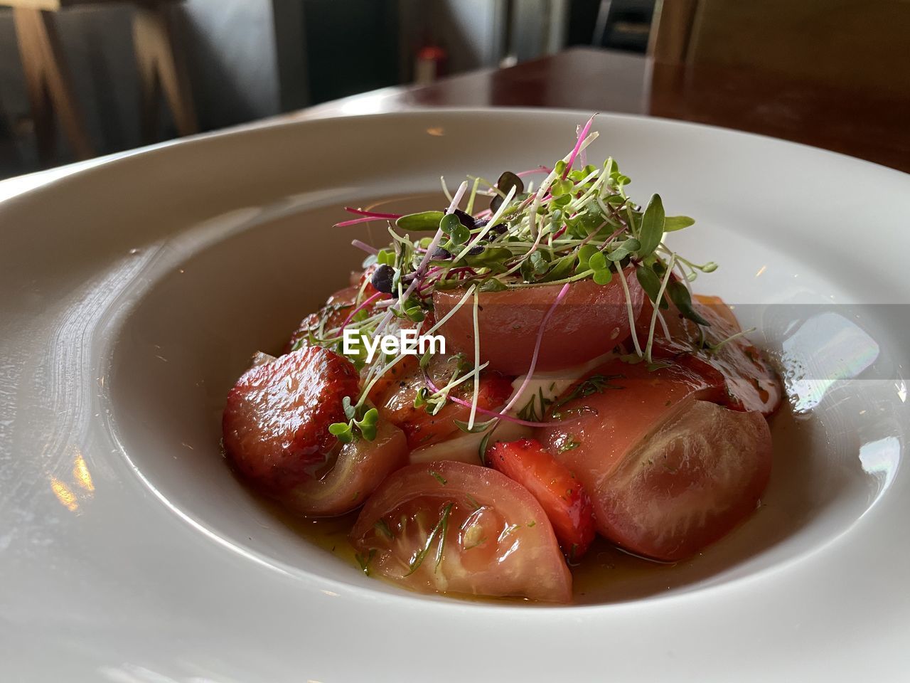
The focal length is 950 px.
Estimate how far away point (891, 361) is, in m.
0.170
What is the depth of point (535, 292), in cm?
17.2
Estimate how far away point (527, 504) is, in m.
0.165
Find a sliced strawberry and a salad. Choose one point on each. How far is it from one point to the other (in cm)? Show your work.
Sliced strawberry: pixel (286, 416), depth ≈ 17.9 cm
Salad: pixel (514, 390), depth ≈ 18.2 cm
Gap across the image ≈ 4.4 cm
Depth gap = 18.2 - 17.9 = 0.3 cm
Total distance = √(gap across the image² + depth gap²) = √(4.4² + 0.3²) = 4.4 cm
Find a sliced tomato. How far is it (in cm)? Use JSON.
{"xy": [662, 456], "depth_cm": 16.8}
